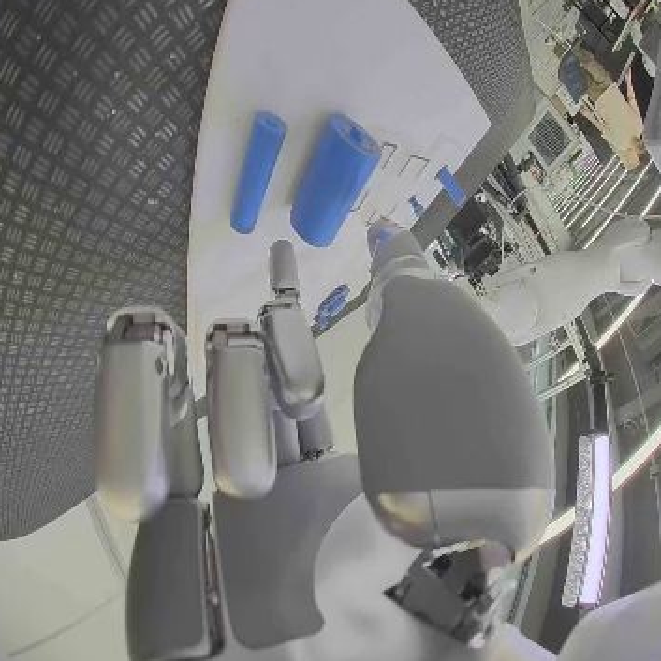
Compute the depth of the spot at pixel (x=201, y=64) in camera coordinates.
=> about 6.6 cm
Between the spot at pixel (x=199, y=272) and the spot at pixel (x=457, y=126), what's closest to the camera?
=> the spot at pixel (x=199, y=272)
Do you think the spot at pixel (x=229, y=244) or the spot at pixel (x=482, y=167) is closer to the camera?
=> the spot at pixel (x=229, y=244)
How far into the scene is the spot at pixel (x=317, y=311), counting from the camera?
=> about 40.6 cm
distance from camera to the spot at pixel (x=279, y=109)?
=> about 10.2 cm
